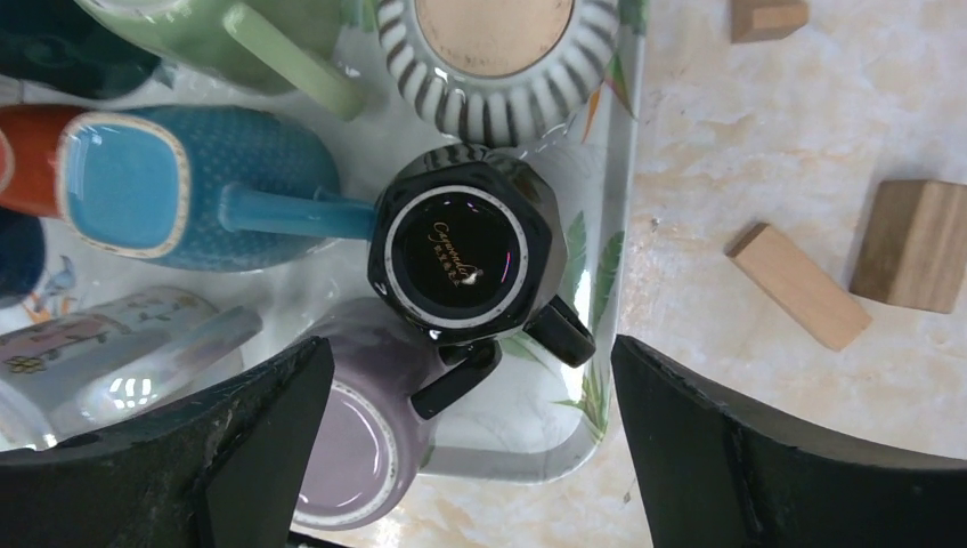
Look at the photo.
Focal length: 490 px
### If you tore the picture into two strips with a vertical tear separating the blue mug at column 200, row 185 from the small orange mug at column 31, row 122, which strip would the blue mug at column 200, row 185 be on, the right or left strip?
Right.

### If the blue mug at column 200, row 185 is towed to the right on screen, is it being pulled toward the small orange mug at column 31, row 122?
No.

